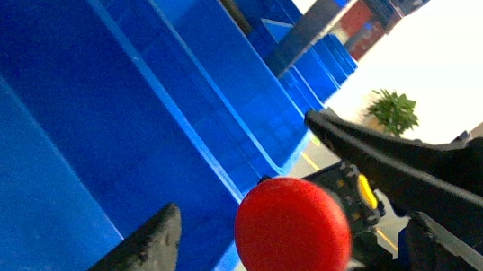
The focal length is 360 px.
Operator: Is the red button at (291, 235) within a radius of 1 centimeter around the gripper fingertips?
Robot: no
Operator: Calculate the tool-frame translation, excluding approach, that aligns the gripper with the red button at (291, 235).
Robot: right: 0.3 cm, then down: 2.1 cm
